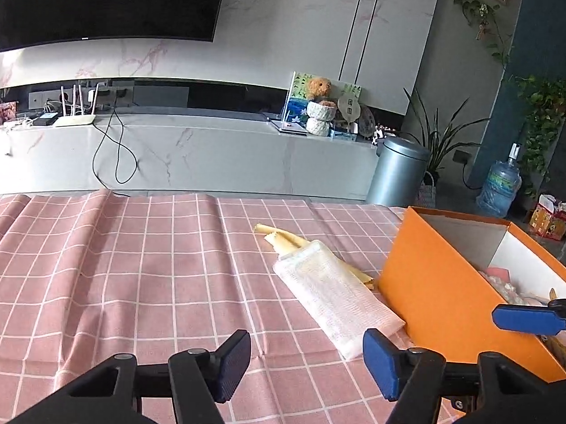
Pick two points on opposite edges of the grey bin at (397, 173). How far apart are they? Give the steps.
Physical size ≈ 24.2 cm
Opposite edges: (375, 168), (422, 179)
Apparent size = √((422 - 375)² + (179 - 168)²) = 48 px
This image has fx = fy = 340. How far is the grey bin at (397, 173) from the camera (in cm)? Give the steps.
Depth = focal length × physical size / apparent size = 340 × 24.2 / 48 = 171.4 cm
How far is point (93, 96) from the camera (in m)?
1.236
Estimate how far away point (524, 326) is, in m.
0.192
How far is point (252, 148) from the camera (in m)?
1.494
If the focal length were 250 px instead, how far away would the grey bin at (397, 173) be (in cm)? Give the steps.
Depth = focal length × physical size / apparent size = 250 × 24.2 / 48 = 126.0 cm
